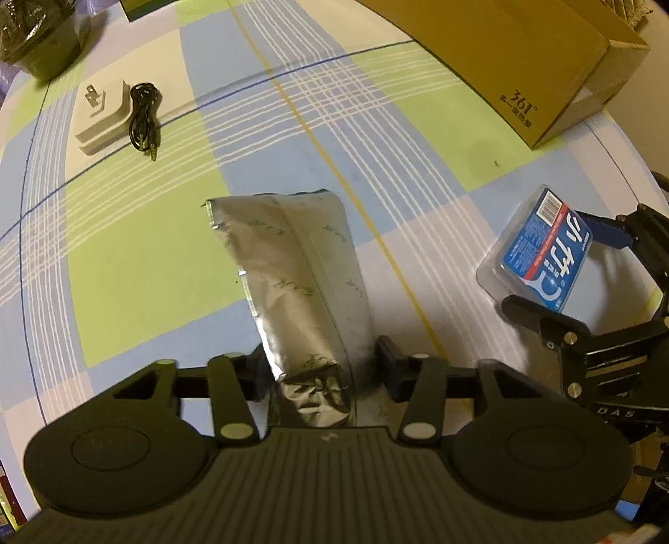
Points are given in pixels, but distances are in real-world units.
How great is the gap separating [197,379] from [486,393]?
3.35 inches

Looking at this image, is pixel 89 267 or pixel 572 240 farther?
pixel 89 267

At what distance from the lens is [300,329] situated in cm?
11.0

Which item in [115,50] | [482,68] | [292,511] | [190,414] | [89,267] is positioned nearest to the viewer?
[292,511]

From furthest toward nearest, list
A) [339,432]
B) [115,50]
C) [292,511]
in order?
[115,50], [339,432], [292,511]

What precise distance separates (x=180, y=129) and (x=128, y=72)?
149mm

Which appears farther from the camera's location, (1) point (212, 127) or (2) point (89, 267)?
(1) point (212, 127)

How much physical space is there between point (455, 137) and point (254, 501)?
252mm

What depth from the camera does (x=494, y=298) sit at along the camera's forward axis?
0.574 feet

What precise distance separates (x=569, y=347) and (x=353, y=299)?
10.8 centimetres

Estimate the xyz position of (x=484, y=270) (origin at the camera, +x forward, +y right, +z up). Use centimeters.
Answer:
(17.4, 9.5, -0.3)

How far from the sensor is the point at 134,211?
196 millimetres

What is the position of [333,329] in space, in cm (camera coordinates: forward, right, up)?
(11.6, 0.2, -2.4)

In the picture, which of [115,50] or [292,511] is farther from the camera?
[115,50]

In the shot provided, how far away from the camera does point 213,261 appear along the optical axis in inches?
7.27

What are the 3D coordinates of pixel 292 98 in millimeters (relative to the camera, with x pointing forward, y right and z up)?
(226, -29, 136)

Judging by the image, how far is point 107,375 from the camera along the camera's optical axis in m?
0.159

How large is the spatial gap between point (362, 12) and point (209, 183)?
10.73 inches

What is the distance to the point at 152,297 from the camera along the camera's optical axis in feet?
0.581

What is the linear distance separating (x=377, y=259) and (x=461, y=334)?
68 mm

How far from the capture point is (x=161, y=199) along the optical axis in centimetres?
19.8

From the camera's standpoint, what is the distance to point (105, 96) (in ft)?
0.648

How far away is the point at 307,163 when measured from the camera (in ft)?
0.677
